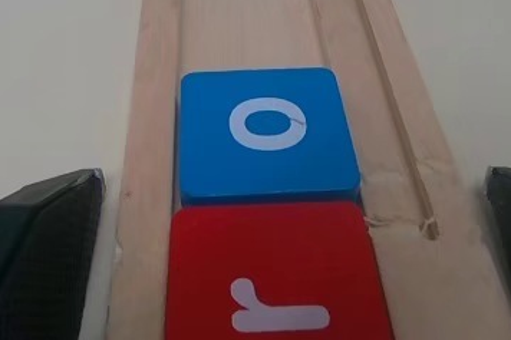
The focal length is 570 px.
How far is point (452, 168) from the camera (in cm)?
10.2
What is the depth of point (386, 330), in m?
0.076
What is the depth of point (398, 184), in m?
0.100
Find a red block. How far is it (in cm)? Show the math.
Pixel: (280, 330)
Edges: (167, 314), (385, 307)
Size in the image = √((385 − 167)² + (314 − 307)²) = 218 px
Real size ≈ 3.0 cm
Distance from the camera = focal length × real size ÷ size in the image = 570 × 3.0 ÷ 218 = 7.8 cm
